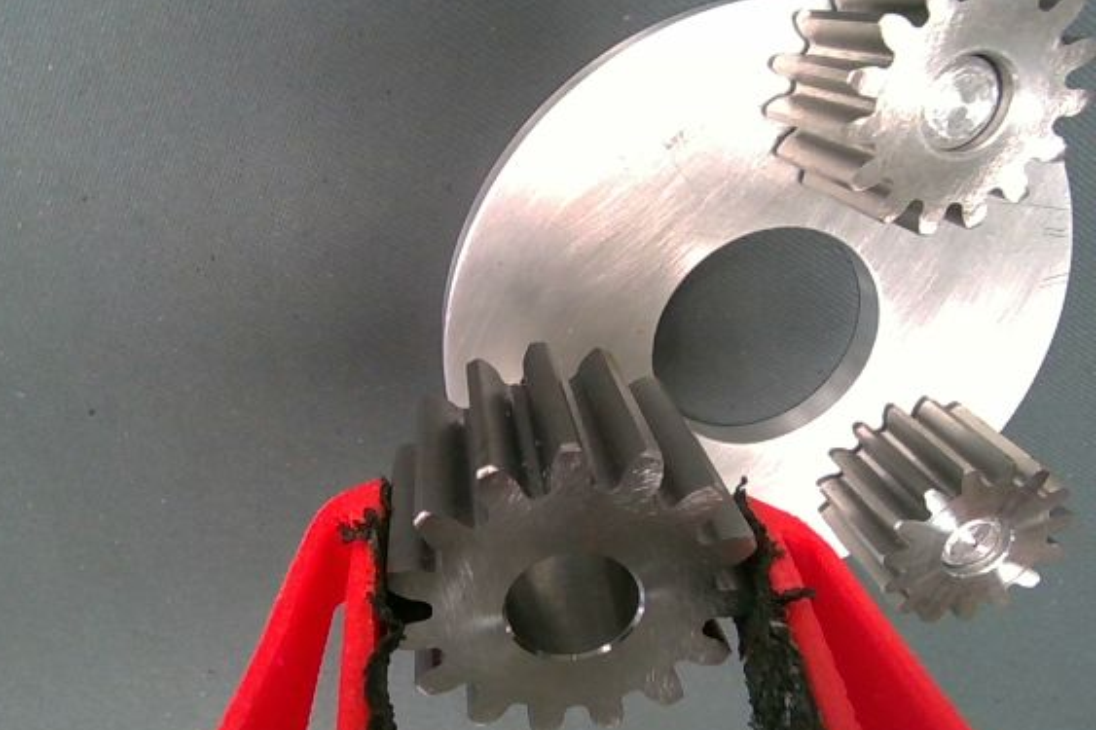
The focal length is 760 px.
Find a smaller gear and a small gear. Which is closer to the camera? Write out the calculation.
Smaller gear: at (950, 516), depth ≈ 14.7 cm
Small gear: at (571, 536), depth ≈ 8.0 cm
Depths: 8.0 < 14.7
Closer: small gear
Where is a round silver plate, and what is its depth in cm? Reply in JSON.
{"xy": [643, 166], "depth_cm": 14.1}
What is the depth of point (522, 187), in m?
0.14
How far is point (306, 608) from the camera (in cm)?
7.4
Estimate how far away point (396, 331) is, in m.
0.16
